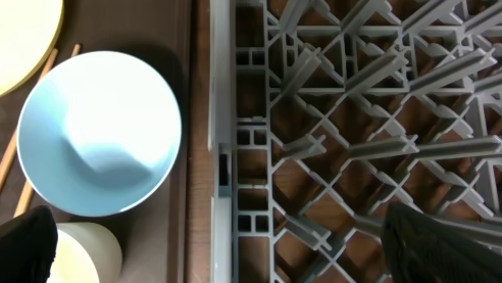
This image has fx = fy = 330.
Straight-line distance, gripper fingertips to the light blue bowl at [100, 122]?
21.2 centimetres
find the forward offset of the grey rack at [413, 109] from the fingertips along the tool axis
18.2 centimetres
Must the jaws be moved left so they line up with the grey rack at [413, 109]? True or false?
false
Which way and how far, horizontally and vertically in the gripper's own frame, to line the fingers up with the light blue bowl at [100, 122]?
left: 9.6 centimetres, down: 5.4 centimetres
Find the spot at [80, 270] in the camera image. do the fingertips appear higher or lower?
higher
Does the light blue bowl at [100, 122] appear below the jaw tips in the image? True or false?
false
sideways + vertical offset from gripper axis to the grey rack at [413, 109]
right: 16.8 centimetres, down: 4.2 centimetres
